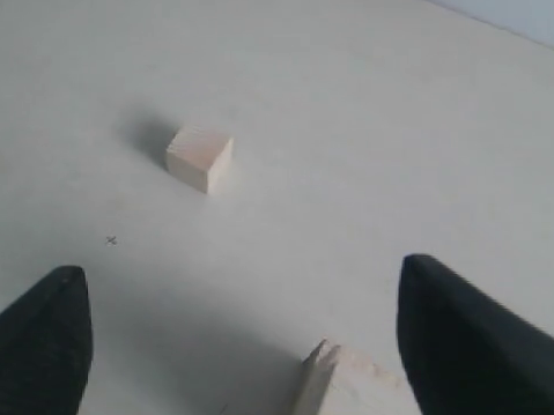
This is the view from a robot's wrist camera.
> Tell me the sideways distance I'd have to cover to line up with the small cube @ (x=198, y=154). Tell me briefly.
Roughly 2.6 cm to the left for the small cube @ (x=198, y=154).
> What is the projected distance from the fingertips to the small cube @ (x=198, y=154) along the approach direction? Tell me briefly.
30.7 cm.
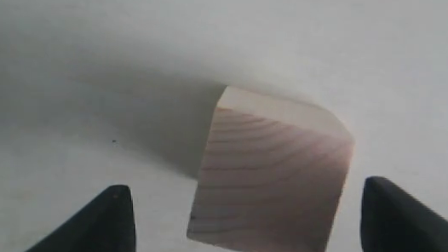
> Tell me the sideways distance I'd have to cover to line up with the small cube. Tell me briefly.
Roughly 0.9 cm to the right for the small cube.
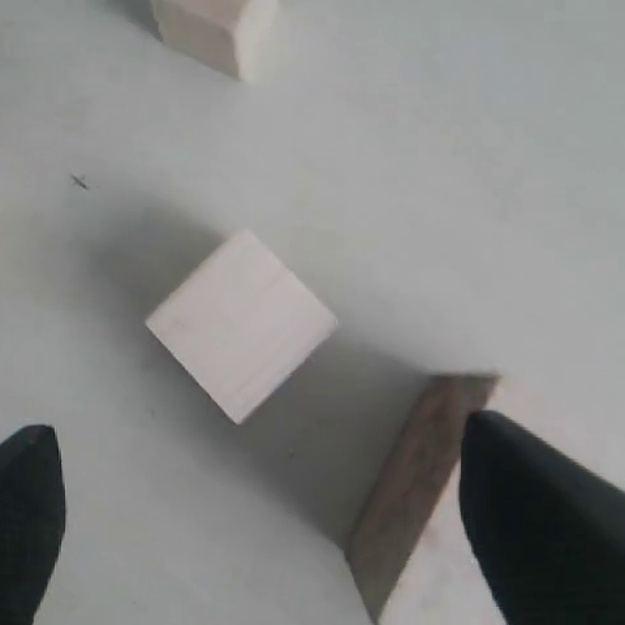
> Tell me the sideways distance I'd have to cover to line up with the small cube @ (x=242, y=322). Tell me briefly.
Roughly 0.3 cm to the left for the small cube @ (x=242, y=322).
